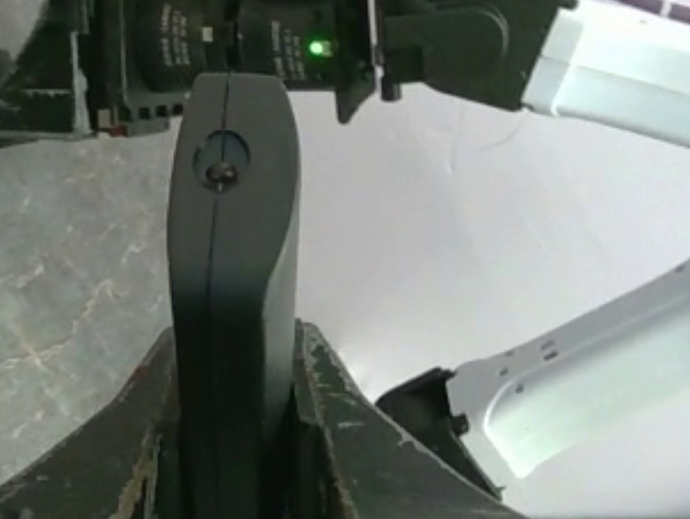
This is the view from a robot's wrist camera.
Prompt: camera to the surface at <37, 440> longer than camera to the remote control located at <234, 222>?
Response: yes

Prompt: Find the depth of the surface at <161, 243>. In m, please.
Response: 0.642 m

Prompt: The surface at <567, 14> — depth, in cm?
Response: 40.6 cm

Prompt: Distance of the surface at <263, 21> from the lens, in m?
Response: 0.411 m

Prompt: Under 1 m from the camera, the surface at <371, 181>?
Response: yes

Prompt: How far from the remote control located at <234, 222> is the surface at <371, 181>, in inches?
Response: 30.2 in

